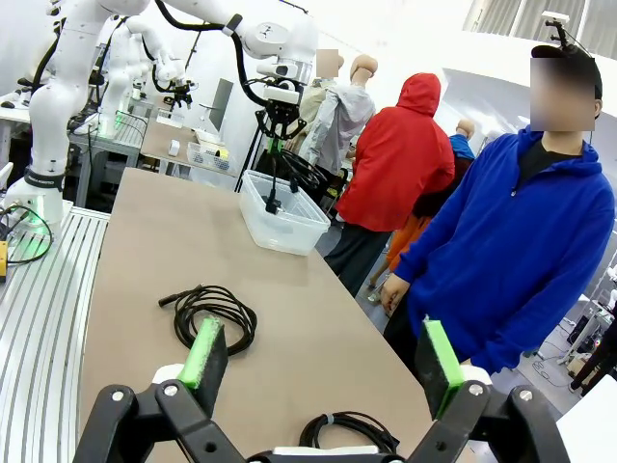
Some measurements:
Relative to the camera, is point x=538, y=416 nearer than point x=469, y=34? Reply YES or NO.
YES
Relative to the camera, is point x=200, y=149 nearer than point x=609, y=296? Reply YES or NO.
YES
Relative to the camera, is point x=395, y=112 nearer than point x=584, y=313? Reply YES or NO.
YES
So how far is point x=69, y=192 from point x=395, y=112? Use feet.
7.2ft
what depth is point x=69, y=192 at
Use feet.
6.6ft
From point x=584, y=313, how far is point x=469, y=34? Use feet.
12.9ft
